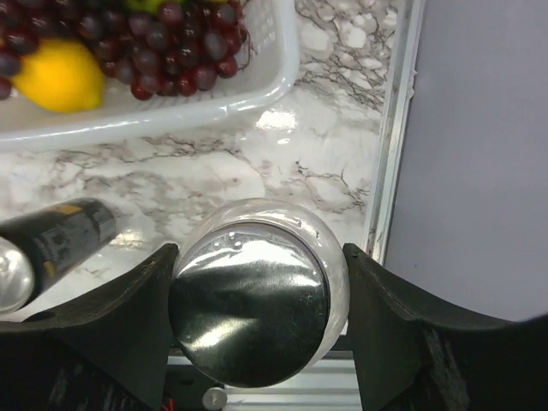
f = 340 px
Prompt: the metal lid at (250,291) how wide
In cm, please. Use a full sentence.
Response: In reality, the metal lid at (250,291) is 5.6 cm wide.

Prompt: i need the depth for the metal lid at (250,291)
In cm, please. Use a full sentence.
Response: The estimated depth of the metal lid at (250,291) from the camera is 11.6 cm.

